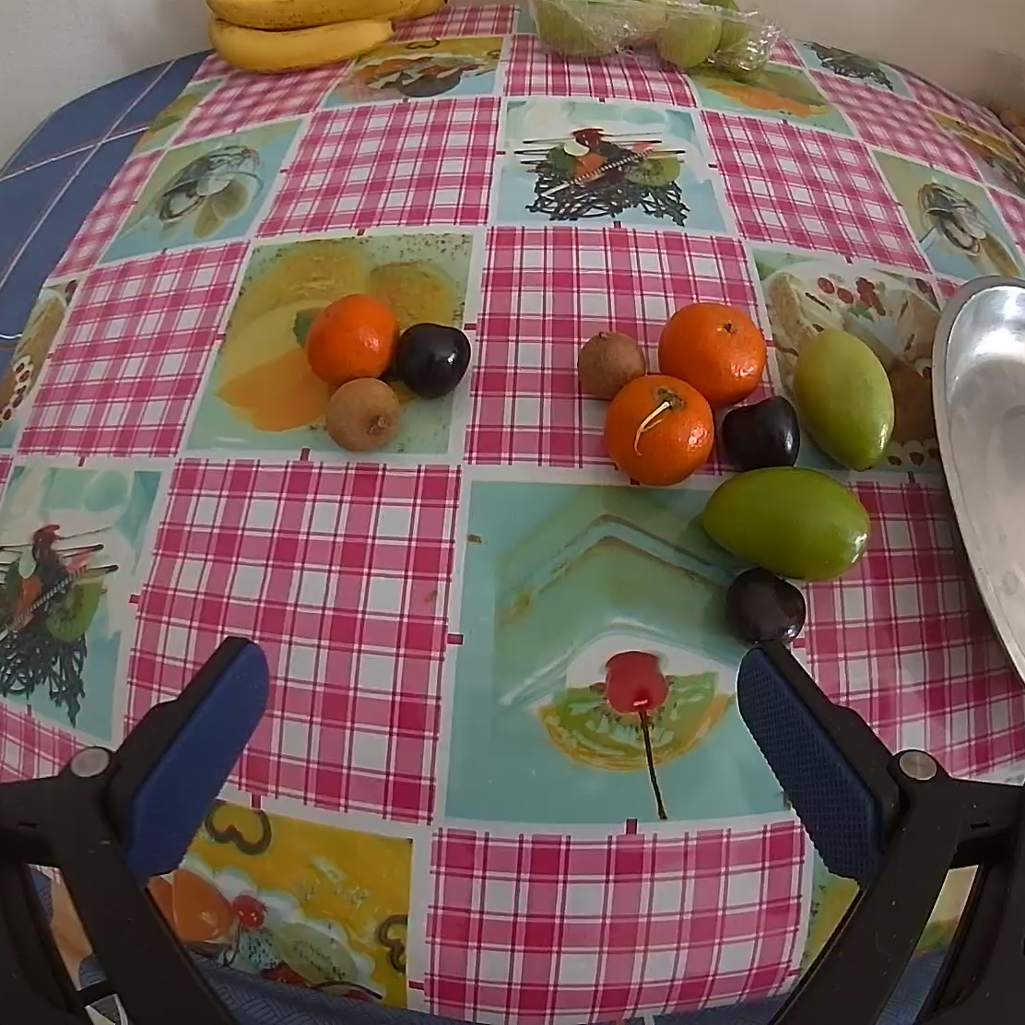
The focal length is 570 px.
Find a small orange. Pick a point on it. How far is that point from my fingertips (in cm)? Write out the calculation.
Where the fingertips would meet: at (497, 623), depth ≈ 13.1 cm
Small orange: at (660, 419), depth ≈ 17.0 cm
Ahead = object depth − fingertip depth = 17.0 − 13.1 = 3.9 cm
Right of the fingertips ≈ 5.0 cm
Down from the fingertips ≈ -5.2 cm
Straight-line distance = √(ahead² + right² + down²) = √(3.9² + 5.0² + (-5.2)²) = 8.2 cm
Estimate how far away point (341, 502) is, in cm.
19.8
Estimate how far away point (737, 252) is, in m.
0.236
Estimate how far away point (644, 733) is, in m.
0.160
